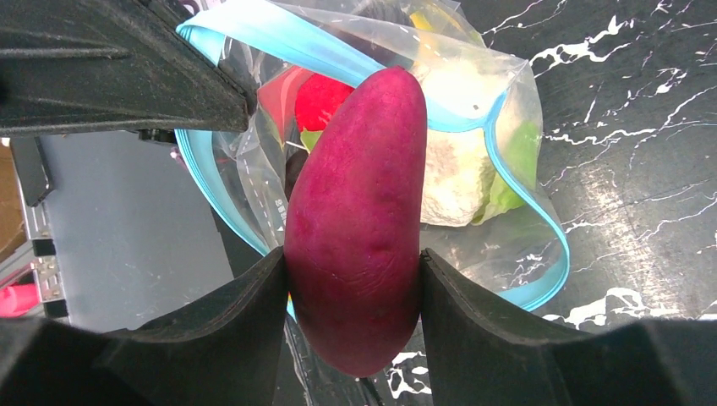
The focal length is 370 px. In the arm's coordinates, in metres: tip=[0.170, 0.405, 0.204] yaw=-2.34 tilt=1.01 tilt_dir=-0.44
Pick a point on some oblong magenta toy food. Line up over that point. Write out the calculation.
Oblong magenta toy food: pixel (354, 206)
Going straight down, the gripper lands at: (354, 253)
Gap right in the picture ≈ 0.016 m
Gap up in the picture ≈ 0.017 m
Picture right, in the arm's axes = (cos(yaw), sin(yaw)) = (cos(-2.34), sin(-2.34)) = (-0.696, -0.718)
Picture up, in the arm's axes = (-sin(yaw), cos(yaw)) = (0.718, -0.696)
Move = gap right × picture right + gap up × picture up = 0.016 × (-0.696, -0.718) + 0.017 × (0.718, -0.696) = (0.001, -0.023) m
New position = tip + move = (0.170, 0.405) + (0.001, -0.023) = (0.171, 0.382) m
Distance to move = √(0.001² + (-0.023)²) = 0.023 m
Lined up already (within 0.02 m)? 0.023 ≥ 0.02, so no
